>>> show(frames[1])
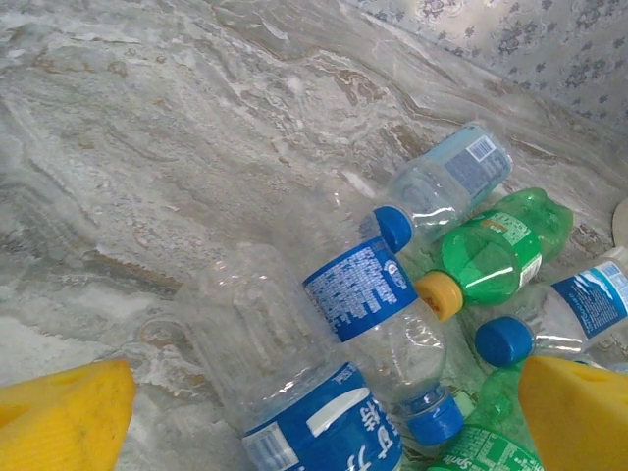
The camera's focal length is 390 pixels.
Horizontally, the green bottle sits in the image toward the right.
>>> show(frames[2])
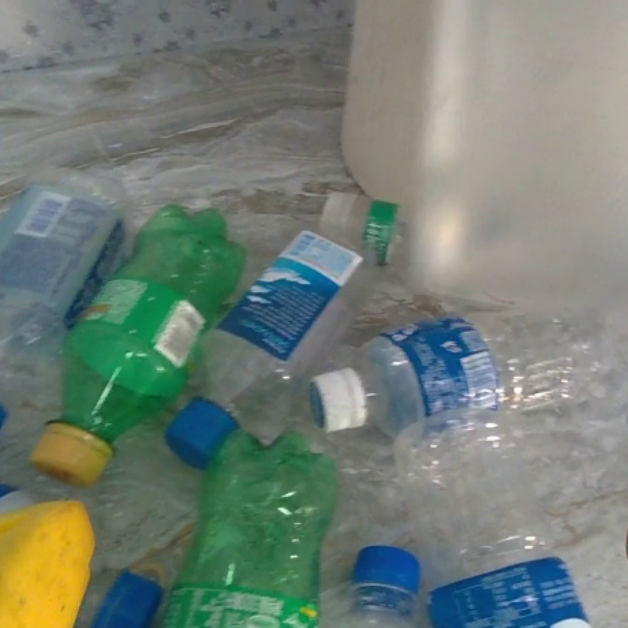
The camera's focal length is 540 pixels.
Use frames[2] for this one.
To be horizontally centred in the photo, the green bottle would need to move right.
